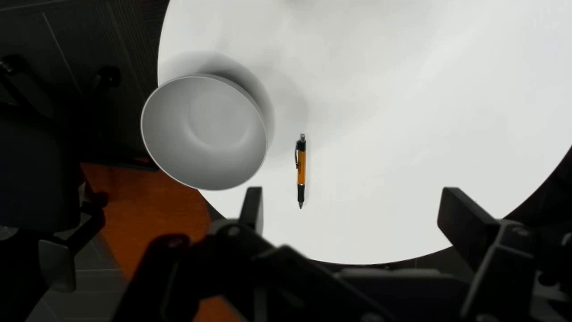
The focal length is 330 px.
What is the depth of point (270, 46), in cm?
43.7
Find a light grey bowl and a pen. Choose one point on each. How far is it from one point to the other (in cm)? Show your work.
Light grey bowl: at (203, 131), depth ≈ 49.7 cm
Pen: at (300, 144), depth ≈ 50.6 cm
Gap in the image plane ≈ 14.9 cm
Depth gap = 50.6 - 49.7 = 0.9 cm
Straight-line distance = √(gap in the image plane² + depth gap²) = √(14.9² + 0.9²) = 14.9 cm
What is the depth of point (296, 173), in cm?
54.1
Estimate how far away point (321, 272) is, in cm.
8.8
